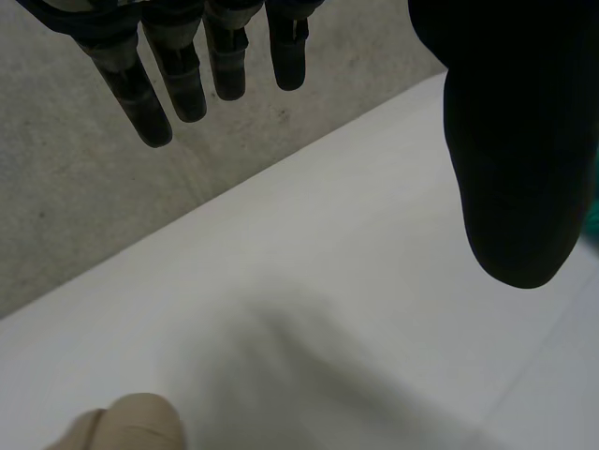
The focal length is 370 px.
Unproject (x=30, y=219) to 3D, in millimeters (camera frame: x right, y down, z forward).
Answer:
(-383, -12, 516)

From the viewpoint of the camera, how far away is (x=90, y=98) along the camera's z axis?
512 millimetres

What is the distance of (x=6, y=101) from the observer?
46.3cm

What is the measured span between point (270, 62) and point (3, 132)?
1.359ft

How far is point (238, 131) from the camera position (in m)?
0.65

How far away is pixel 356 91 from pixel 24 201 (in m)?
0.62

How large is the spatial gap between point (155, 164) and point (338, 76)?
40.0 centimetres

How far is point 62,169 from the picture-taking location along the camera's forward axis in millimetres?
518

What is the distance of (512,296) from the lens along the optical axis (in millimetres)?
303

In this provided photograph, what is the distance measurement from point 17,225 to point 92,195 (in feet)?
0.34

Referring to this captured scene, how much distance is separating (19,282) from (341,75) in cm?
66.3

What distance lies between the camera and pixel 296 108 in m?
0.70

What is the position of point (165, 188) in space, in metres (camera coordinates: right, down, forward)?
(-0.223, -0.065, 0.604)

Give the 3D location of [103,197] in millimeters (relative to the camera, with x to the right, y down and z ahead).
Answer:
(-301, -47, 558)

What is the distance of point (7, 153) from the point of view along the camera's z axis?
1.572ft

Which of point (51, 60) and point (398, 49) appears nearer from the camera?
point (51, 60)

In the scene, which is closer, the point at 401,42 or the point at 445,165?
the point at 445,165

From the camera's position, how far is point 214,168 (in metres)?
0.64

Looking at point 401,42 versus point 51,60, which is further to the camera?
point 401,42

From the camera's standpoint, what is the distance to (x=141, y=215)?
1.963 ft

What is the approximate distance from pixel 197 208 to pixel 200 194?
2.5cm
